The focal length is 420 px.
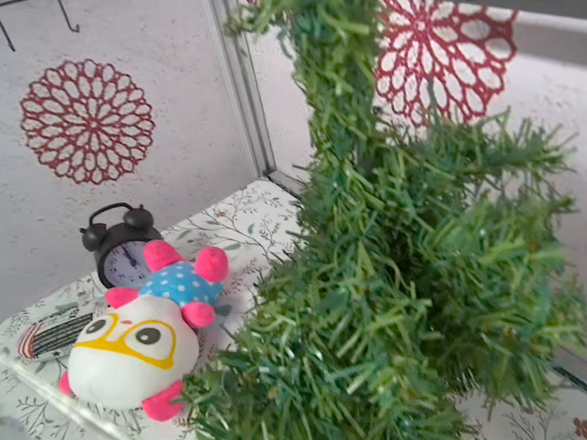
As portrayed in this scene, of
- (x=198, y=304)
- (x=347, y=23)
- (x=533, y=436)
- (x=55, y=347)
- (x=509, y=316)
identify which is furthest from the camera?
(x=55, y=347)

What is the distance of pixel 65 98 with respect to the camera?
2.127 feet

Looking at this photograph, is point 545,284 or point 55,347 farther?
point 55,347

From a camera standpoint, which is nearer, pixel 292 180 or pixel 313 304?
pixel 313 304

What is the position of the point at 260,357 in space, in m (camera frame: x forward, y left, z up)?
(0.184, 0.013, -0.055)

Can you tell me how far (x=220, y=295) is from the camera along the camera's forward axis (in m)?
0.59

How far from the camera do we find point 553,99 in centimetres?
34.0

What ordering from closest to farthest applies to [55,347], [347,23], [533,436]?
[347,23]
[533,436]
[55,347]

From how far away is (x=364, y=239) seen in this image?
0.17 metres

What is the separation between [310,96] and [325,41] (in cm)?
2.7

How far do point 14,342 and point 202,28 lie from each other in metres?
0.50

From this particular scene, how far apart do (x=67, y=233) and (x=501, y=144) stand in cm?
68.9

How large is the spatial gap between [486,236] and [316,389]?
9.0 centimetres

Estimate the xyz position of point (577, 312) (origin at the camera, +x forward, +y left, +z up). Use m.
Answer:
(0.142, -0.106, -0.032)

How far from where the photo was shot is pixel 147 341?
45.1 cm

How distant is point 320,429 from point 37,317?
22.92 inches

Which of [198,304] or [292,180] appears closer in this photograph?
[198,304]

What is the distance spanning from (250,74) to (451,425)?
2.194 ft

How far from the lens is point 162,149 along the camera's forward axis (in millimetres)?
753

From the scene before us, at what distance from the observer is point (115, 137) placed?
0.70m

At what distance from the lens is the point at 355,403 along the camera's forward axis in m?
0.17

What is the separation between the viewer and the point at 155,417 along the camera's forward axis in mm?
440

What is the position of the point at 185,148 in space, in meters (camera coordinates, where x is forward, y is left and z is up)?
(0.773, 0.180, 0.113)
